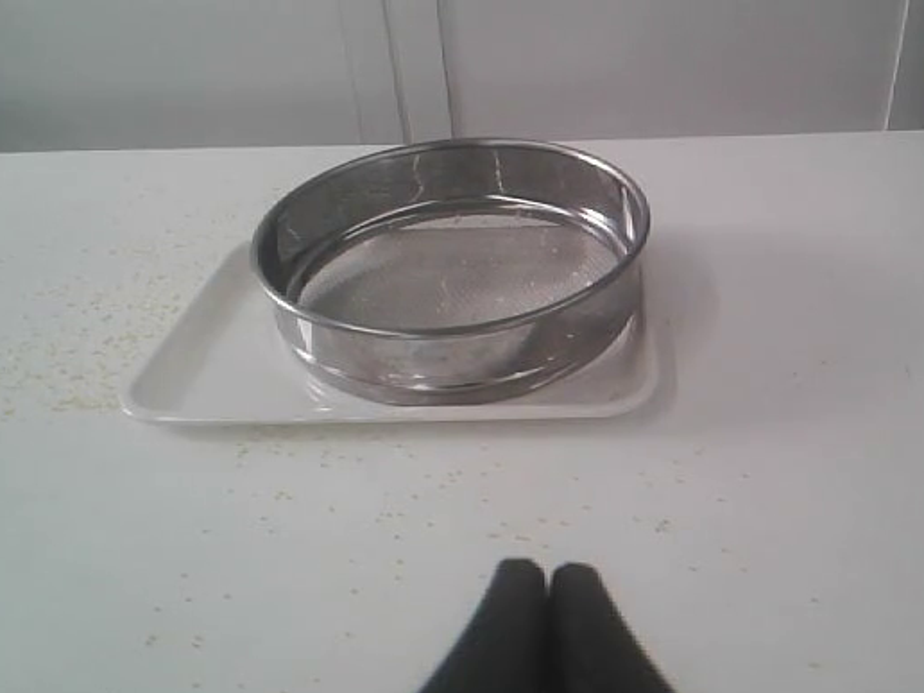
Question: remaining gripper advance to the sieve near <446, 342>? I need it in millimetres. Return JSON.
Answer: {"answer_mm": 262}

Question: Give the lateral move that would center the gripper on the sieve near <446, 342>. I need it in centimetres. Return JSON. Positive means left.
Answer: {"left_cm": 4.0}

